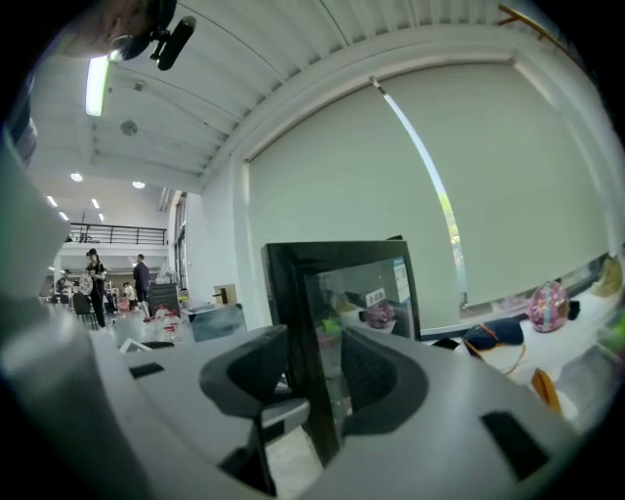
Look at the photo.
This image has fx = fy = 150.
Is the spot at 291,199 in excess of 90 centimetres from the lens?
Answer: yes
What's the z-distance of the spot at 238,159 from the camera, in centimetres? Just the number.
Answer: 165.9
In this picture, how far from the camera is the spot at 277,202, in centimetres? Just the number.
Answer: 140.5
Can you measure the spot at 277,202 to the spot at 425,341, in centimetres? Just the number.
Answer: 167.5
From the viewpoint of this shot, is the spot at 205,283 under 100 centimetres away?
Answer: no
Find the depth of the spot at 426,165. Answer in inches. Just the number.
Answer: 28.8
